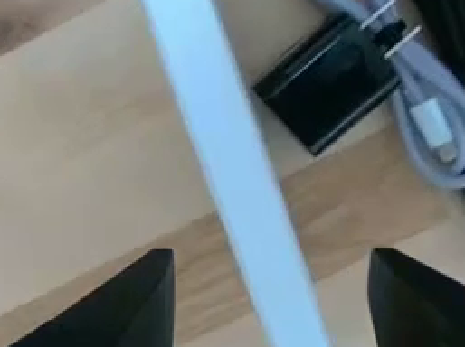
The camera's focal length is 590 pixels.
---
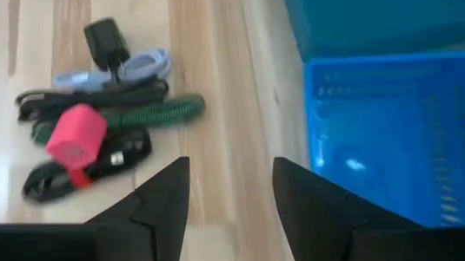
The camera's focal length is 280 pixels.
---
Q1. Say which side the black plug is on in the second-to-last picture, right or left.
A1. right

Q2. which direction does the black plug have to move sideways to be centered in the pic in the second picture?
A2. right

